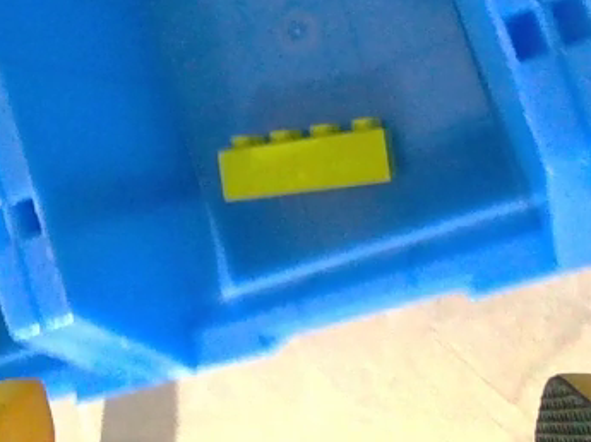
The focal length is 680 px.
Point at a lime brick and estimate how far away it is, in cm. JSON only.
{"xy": [305, 161], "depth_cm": 25.2}
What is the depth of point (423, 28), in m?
0.27
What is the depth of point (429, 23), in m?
0.27
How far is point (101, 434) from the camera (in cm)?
31.4
